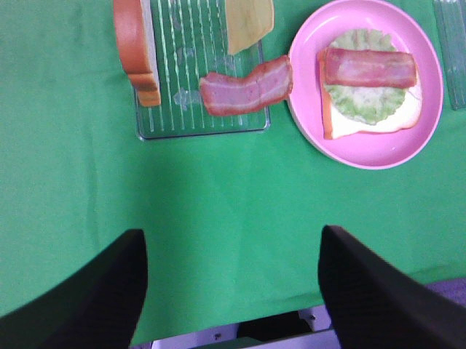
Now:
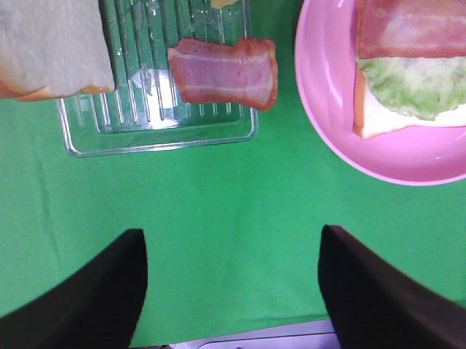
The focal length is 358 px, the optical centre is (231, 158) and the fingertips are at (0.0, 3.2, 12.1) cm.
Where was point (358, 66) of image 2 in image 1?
[325, 90]
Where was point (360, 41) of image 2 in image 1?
[326, 74]
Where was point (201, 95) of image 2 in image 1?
[222, 110]
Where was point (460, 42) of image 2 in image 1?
[382, 78]
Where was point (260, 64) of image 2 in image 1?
[277, 73]
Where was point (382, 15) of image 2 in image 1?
[336, 60]
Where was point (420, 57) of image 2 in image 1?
[360, 86]
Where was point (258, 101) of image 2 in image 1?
[275, 97]
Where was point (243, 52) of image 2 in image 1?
[259, 73]
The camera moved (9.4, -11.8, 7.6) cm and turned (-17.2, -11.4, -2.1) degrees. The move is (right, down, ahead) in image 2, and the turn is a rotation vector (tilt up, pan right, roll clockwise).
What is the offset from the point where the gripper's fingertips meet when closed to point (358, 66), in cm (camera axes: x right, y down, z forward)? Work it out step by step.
In image 1: (325, 90)
Lens distortion: small
Corrected for the turn = (325, 90) rotated by (17.2, 11.4, 2.1) degrees = (429, -38)
Disparity in y = -38 - 66 = -104 px
Pixels from centre = -38 - 158 = -196 px
Depth = (focal length × move down - pixels from centre × move ahead) / disparity = (358 × (-11.8) - (-196) × 7.6) / (-104) = (-4224.4 - (-1489.6)) / (-104) = -2734.8 / (-104) = 26.3 cm
Right of the camera = (x - centre x) × depth / focal length = (358 - 231) × 26.3 / 358 = 9.3 cm
Down from the camera = (y - centre y) × depth / focal length = (66 - 158) × 26.3 / 358 = -6.8 cm
From the fingertips = (right, down, depth) - fingertips = (9.3, -6.8, 26.3) - (0.0, 3.2, 12.1) = (9.3, -10.0, 14.2) cm
Between the fingers? no
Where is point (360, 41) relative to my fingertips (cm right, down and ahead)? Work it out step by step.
In image 1: (326, 74)
Lens distortion: small
Corrected for the turn = (326, 74) rotated by (17.2, 11.4, 2.1) degrees = (434, -60)
Disparity in y = -60 - 41 = -101 px
Pixels from centre = -60 - 158 = -218 px
Depth = (focal length × move down - pixels from centre × move ahead) / disparity = (358 × (-11.8) - (-218) × 7.6) / (-101) = (-4224.4 - (-1656.8)) / (-101) = -2567.6 / (-101) = 25.4 cm
Right of the camera = (x - centre x) × depth / focal length = (360 - 231) × 25.4 / 358 = 9.2 cm
Down from the camera = (y - centre y) × depth / focal length = (41 - 158) × 25.4 / 358 = -8.3 cm
From the fingertips = (right, down, depth) - fingertips = (9.2, -8.3, 25.4) - (0.0, 3.2, 12.1) = (9.2, -11.5, 13.3) cm
Between the fingers? no
